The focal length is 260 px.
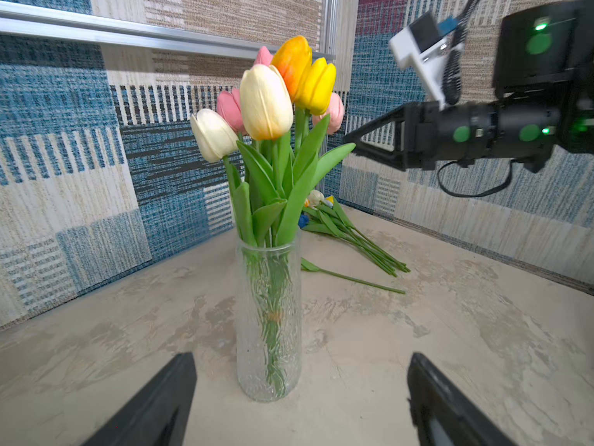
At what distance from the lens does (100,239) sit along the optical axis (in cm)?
48.4

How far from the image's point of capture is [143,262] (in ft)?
1.821

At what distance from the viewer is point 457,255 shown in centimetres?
60.3

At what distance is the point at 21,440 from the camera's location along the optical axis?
0.917ft

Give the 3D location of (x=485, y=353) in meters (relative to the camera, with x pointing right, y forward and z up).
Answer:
(0.278, 0.385, -0.179)

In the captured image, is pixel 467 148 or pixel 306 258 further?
pixel 306 258

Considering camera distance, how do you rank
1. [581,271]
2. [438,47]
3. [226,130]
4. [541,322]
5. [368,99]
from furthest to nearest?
[368,99] > [581,271] > [541,322] > [438,47] > [226,130]

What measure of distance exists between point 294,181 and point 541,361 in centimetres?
44.0

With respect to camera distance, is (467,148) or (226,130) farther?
(467,148)

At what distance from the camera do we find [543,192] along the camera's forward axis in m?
0.543

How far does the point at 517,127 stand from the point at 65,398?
0.571 meters

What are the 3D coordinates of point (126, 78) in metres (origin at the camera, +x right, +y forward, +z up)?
(-0.288, 0.439, 0.229)

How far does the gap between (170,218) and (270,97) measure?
1.582ft

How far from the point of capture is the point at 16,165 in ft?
1.233

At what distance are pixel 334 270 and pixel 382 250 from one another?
13.1 centimetres

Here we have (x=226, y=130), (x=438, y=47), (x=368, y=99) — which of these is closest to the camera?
(x=226, y=130)

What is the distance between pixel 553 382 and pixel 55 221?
76.9 cm

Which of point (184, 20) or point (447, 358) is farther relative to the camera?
point (184, 20)

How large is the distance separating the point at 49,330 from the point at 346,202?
0.768 metres

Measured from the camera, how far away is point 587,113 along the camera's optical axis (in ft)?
0.730

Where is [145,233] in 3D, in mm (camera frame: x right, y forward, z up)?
(-313, 543, -20)

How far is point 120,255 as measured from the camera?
20.35 inches

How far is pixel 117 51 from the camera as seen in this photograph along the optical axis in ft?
1.365
